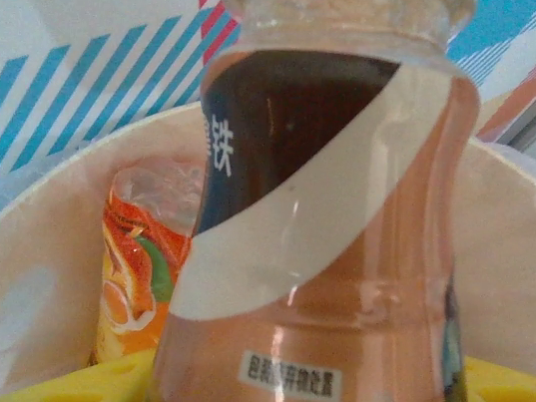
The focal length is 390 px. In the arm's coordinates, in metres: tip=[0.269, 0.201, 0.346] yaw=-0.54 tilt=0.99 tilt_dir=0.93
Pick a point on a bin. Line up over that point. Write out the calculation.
Bin: at (29, 278)
Going straight down, the gripper lands at: (286, 368)
Error right in the image ≈ -0.088 m
Error up in the image ≈ 0.037 m
Image right, in the arm's axes = (cos(yaw), sin(yaw)) = (cos(-0.54), sin(-0.54)) = (0.858, -0.514)
Image up, in the arm's axes = (-sin(yaw), cos(yaw)) = (0.514, 0.858)
Move = error right * image right + error up * image up = -0.088 * (0.858, -0.514) + 0.037 * (0.514, 0.858) = (-0.056, 0.077) m
Goal = tip + move = (0.269, 0.201) + (-0.056, 0.077) = (0.213, 0.278) m
Distance to move = sqrt((-0.056)^2 + 0.077^2) = 0.095 m
Lined up before the move (within 0.02 m)? 0.095 >= 0.02, so no
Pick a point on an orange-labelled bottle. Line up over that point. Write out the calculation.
Orange-labelled bottle: at (144, 258)
Going straight down, the gripper lands at: (286, 368)
Error right in the image ≈ -0.047 m
Error up in the image ≈ 0.048 m
Image right, in the arm's axes = (cos(yaw), sin(yaw)) = (cos(-0.54), sin(-0.54)) = (0.858, -0.514)
Image up, in the arm's axes = (-sin(yaw), cos(yaw)) = (0.514, 0.858)
Move = error right * image right + error up * image up = -0.047 * (0.858, -0.514) + 0.048 * (0.514, 0.858) = (-0.016, 0.065) m
Goal = tip + move = (0.269, 0.201) + (-0.016, 0.065) = (0.253, 0.266) m
Distance to move = sqrt((-0.016)^2 + 0.065^2) = 0.067 m
Lined up before the move (within 0.02 m)? 0.067 >= 0.02, so no
